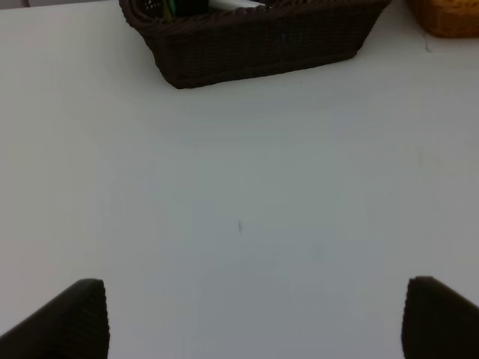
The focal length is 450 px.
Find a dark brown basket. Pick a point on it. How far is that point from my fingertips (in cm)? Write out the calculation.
Where the fingertips would meet: pixel (256, 293), depth ≈ 12.4 cm
Dark brown basket: pixel (281, 37), depth ≈ 48.9 cm
Ahead = object depth - fingertip depth = 48.9 - 12.4 = 36.5 cm
Right of the fingertips ≈ 3.7 cm
Down from the fingertips ≈ -18.6 cm
Total distance = sqrt(ahead^2 + right^2 + down^2) = sqrt(36.5^2 + 3.7^2 + (-18.6)^2) = 41.1 cm
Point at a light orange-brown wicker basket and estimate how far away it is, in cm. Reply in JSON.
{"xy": [443, 18], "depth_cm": 55.3}
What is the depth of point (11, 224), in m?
0.42
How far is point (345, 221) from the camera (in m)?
0.42
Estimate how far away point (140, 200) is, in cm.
43.8
